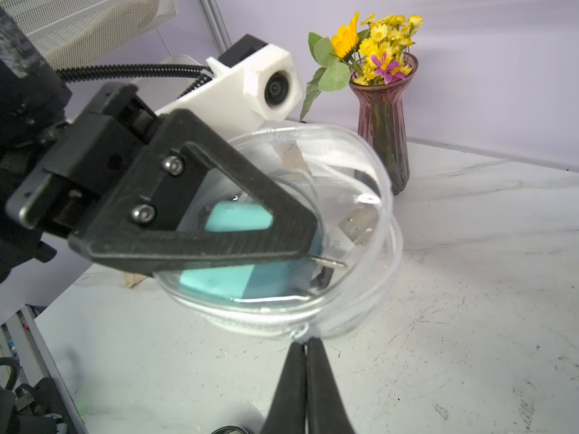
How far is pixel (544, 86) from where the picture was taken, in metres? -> 0.370 metres
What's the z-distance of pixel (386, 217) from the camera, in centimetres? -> 8.5 centimetres
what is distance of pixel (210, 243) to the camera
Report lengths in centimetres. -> 8.8 centimetres
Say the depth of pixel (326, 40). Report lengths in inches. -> 11.9 inches
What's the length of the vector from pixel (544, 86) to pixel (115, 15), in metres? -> 0.694 metres
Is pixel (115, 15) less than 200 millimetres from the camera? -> No
